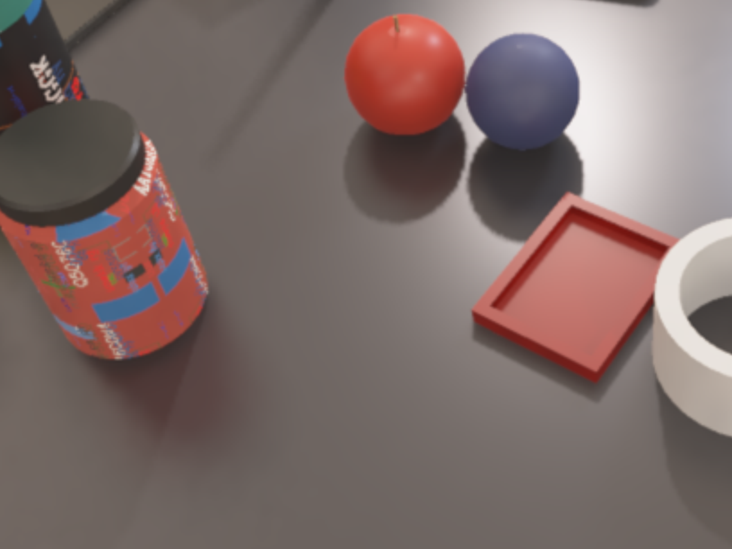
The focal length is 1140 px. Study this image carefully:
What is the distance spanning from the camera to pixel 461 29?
2.451 feet

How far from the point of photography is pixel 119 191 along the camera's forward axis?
0.54m

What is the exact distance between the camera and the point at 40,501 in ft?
1.87

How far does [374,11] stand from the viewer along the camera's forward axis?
773mm

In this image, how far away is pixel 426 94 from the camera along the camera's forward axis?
0.65m
